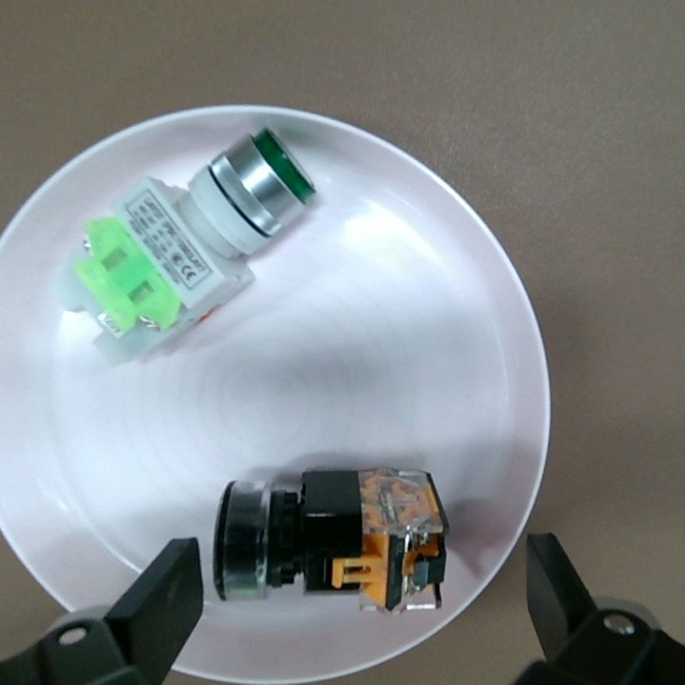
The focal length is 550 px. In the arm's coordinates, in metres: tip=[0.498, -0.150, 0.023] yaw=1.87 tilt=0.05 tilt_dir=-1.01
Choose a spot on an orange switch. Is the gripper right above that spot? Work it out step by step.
Orange switch: at (333, 540)
Spot straight below the gripper: (363, 545)
Gap right in the image ≈ -0.008 m
Gap up in the image ≈ 0.004 m
Image right, in the arm's axes = (cos(yaw), sin(yaw)) = (cos(1.87), sin(1.87)) = (-0.295, 0.956)
Image up, in the arm's axes = (-sin(yaw), cos(yaw)) = (-0.956, -0.295)
Move = gap right × image right + gap up × image up = -0.008 × (-0.295, 0.956) + 0.004 × (-0.956, -0.295) = (-0.001, -0.009) m
Goal = tip + move = (0.498, -0.150) + (-0.001, -0.009) = (0.497, -0.159) m
Length of the move = √((-0.001)² + (-0.009)²) = 0.009 m
Lined up (within 0.02 m)? 0.009 < 0.02, so yes
